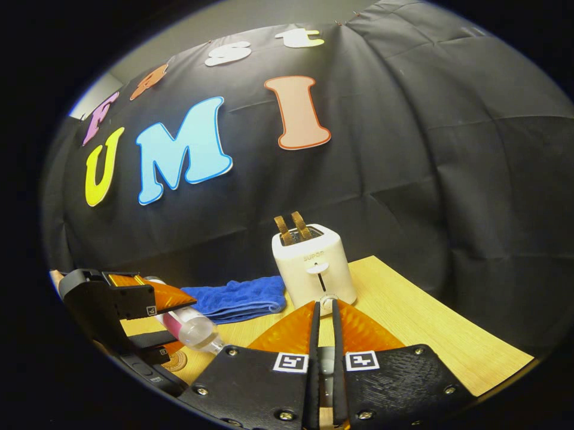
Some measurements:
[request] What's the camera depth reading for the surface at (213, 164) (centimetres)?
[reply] 48.4 centimeters.
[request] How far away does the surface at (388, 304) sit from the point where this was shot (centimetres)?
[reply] 27.4 centimeters.
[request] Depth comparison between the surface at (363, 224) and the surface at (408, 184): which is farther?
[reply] The surface at (363, 224).
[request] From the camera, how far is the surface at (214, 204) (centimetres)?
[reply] 50.2 centimeters.
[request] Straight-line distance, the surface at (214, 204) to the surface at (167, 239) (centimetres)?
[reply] 19.8 centimeters.
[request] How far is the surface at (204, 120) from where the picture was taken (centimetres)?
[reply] 47.8 centimeters.
